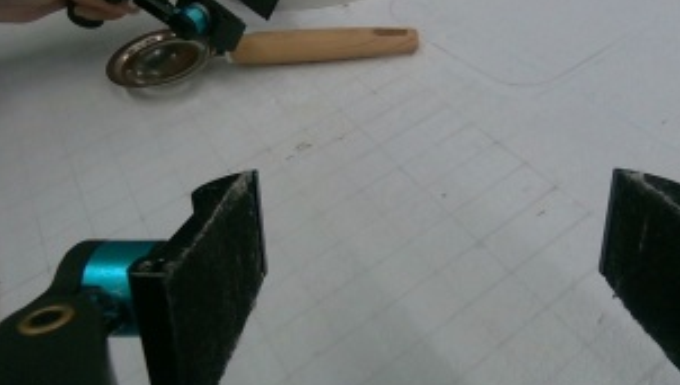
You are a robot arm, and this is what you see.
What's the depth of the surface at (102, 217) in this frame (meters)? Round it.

0.26 m

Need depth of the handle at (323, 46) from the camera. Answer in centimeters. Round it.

30 cm

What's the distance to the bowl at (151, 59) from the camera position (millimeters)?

337 mm

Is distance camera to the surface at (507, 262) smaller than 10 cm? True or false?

false

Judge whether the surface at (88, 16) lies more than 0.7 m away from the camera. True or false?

false

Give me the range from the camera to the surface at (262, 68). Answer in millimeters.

323 mm

